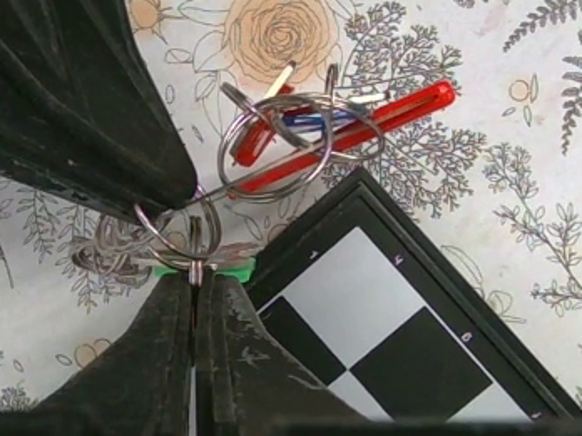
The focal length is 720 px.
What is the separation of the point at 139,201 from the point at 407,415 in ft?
0.531

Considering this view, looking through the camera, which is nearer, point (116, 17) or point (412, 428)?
point (412, 428)

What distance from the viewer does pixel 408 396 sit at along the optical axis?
25.8 cm

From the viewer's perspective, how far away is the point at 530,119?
27.4 centimetres

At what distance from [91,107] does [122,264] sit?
0.541 feet

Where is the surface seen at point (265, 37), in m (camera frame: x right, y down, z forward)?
(-0.010, -0.069, 0.273)

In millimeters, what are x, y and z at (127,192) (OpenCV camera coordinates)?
(-29, -5, 127)

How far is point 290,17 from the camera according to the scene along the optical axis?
10.75 inches

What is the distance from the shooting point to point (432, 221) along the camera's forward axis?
0.906 feet

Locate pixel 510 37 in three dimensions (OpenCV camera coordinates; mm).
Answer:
(80, -67, 272)

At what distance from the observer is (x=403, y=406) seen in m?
0.258

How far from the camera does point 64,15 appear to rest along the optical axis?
0.116 metres

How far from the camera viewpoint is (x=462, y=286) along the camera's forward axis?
256mm

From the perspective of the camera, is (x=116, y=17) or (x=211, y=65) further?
(x=211, y=65)

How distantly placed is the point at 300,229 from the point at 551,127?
101mm

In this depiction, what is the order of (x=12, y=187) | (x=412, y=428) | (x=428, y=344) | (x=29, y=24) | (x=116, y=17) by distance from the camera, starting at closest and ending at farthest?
(x=412, y=428), (x=29, y=24), (x=116, y=17), (x=428, y=344), (x=12, y=187)

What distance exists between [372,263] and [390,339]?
0.091ft

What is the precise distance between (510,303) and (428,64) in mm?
94

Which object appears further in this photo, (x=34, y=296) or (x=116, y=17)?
(x=34, y=296)

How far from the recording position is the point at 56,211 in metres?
0.278

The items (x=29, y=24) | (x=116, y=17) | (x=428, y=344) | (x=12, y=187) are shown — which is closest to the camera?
(x=29, y=24)

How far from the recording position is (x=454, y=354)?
0.258m

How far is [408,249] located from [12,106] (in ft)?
0.576
